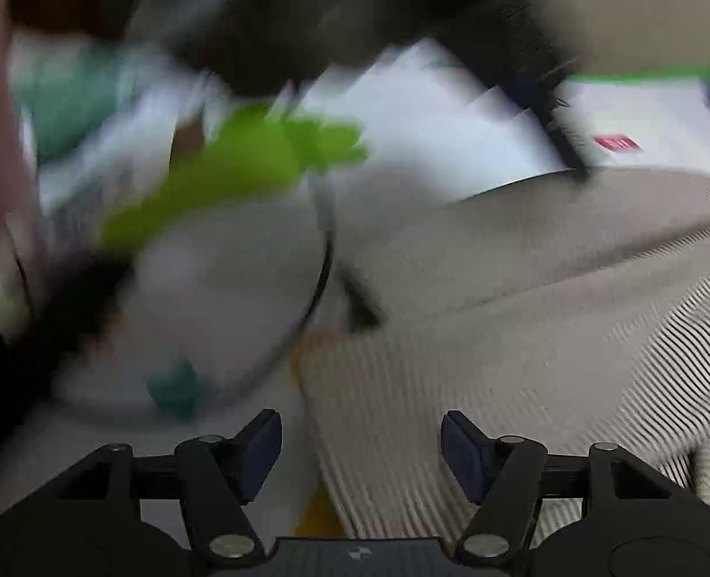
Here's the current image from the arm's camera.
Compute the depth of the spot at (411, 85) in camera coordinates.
~49.8 centimeters.
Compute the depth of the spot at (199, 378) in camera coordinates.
~21.4 centimeters.
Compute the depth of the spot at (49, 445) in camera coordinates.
~18.2 centimeters.
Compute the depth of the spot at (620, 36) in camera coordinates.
~50.4 centimeters.
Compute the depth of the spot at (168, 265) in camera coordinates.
~27.5 centimeters.
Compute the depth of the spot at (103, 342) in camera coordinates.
~23.1 centimeters.
